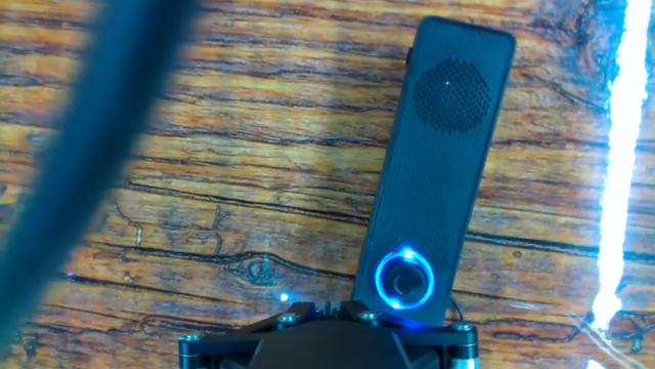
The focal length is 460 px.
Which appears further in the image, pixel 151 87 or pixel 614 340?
pixel 614 340

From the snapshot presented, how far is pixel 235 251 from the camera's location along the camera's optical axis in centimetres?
34.2

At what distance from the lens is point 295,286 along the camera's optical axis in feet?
1.13

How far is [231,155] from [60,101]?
0.411ft

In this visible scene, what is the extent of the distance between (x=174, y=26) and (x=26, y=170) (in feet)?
0.49

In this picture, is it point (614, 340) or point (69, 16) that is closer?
point (69, 16)

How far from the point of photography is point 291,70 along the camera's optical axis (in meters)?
0.33

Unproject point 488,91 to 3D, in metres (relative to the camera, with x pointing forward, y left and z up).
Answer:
(0.275, -0.093, 0.059)

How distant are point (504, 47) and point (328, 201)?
0.15m

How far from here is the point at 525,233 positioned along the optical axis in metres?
0.35

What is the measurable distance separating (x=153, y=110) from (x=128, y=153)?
1.41 inches

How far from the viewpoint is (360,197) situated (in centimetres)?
34.1

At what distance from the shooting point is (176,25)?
32.6cm

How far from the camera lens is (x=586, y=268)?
1.146ft

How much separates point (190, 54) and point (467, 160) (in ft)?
0.67

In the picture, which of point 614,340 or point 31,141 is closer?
point 31,141

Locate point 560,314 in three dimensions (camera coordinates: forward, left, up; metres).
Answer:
(0.352, -0.174, -0.093)

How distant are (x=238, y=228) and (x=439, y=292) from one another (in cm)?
15.0

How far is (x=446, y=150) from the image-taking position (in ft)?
0.92

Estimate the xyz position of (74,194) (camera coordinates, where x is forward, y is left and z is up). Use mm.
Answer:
(335, 185, -2)

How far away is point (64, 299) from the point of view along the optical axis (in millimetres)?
341
